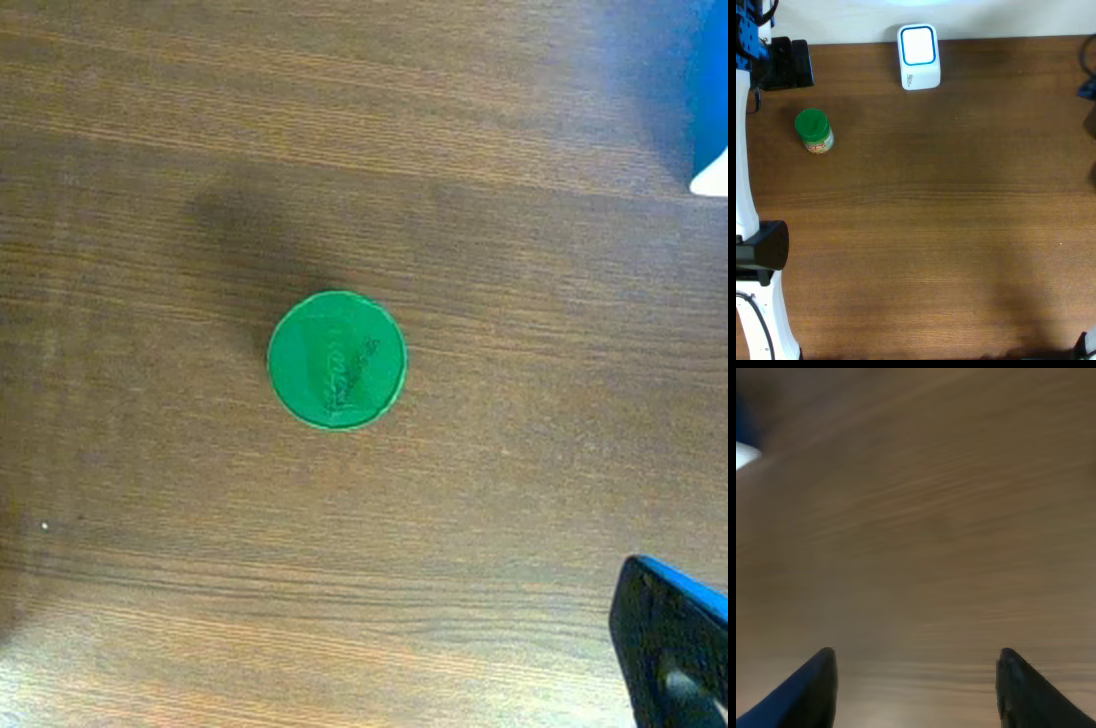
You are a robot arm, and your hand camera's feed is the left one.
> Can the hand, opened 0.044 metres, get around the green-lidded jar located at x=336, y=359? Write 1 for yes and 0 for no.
0
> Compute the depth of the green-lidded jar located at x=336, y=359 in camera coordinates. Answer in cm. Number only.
31.1
